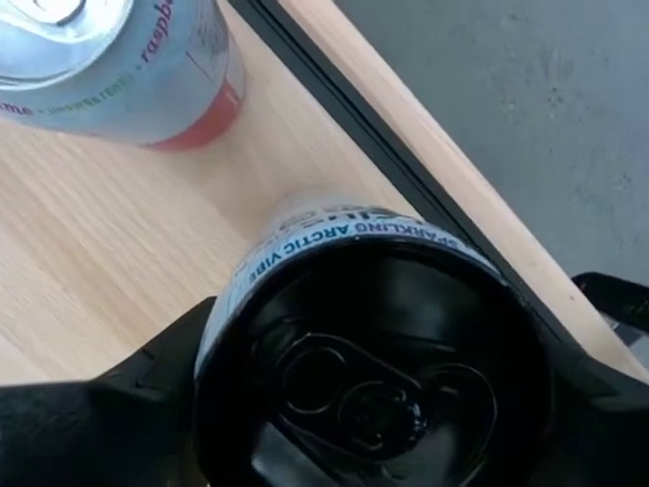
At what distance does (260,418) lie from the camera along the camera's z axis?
0.064m

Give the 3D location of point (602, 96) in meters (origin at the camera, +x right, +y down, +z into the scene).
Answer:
(0.621, -0.329, 0.995)

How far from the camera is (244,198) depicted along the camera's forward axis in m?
0.211

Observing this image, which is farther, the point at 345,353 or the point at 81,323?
the point at 81,323

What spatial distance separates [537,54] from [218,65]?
1.047 meters

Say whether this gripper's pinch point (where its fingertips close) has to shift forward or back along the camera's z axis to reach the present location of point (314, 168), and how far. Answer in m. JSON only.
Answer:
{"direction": "forward", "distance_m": 0.101}

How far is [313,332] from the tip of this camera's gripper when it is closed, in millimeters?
48

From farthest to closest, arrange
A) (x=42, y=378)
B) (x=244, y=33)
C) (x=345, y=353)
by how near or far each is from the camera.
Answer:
(x=42, y=378) → (x=244, y=33) → (x=345, y=353)

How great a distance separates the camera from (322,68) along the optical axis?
20.8cm

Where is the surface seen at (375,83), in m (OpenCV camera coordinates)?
(0.025, -0.080, 0.220)

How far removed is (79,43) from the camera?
8.3 cm

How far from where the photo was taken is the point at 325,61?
0.208 meters

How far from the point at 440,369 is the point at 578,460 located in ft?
0.091

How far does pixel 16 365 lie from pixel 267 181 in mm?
202

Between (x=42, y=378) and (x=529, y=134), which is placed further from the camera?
(x=529, y=134)

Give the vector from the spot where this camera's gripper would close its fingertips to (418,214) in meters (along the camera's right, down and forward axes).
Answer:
(0.038, -0.033, 0.107)

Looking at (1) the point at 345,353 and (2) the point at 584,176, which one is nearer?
(1) the point at 345,353

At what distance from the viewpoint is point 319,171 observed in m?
0.210

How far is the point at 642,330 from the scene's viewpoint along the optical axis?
0.914ft

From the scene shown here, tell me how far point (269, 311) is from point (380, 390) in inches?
0.76

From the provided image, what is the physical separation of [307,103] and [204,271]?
9.5cm

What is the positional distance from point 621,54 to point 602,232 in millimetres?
394

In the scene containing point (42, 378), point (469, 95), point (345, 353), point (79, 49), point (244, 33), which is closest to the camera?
point (345, 353)

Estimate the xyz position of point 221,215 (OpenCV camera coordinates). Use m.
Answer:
(-0.050, -0.013, 0.212)

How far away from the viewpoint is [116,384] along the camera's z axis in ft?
0.203

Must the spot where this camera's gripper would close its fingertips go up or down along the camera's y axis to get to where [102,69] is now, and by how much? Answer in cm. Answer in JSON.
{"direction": "up", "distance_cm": 5.4}

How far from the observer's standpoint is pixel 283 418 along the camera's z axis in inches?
2.48
